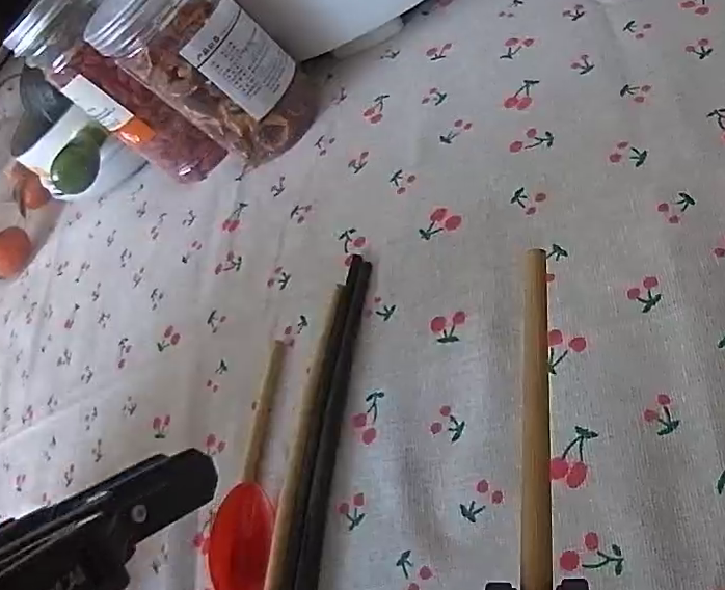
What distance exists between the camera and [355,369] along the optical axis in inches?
8.96

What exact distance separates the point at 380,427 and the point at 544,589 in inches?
4.14

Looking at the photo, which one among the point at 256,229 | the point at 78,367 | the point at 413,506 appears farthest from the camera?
the point at 78,367

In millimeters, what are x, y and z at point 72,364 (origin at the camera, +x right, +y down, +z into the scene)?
(-179, 32, 363)

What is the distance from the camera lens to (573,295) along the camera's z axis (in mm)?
191

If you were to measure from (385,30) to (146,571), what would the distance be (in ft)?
0.92

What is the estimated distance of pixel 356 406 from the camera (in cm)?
22.0

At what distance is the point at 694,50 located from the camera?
21.3 cm

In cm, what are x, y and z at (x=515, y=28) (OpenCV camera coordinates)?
(6.2, -12.5, 27.3)

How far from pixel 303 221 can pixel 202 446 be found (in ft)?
0.34

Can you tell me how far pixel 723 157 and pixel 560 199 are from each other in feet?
0.19

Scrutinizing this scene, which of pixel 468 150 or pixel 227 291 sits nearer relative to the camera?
pixel 468 150

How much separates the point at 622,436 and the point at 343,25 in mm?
246

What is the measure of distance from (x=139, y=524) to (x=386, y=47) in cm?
25.6

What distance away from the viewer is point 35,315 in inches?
16.86

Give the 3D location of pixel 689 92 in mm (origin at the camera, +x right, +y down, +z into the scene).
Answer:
(111, -79, 203)

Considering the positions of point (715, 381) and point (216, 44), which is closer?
point (715, 381)

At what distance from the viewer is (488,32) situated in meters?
0.28

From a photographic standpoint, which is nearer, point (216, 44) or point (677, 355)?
point (677, 355)

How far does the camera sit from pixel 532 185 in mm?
222

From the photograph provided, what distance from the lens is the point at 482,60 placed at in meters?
0.27

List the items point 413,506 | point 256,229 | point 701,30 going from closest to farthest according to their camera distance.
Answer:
point 413,506
point 701,30
point 256,229

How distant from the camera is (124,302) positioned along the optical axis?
35.1cm
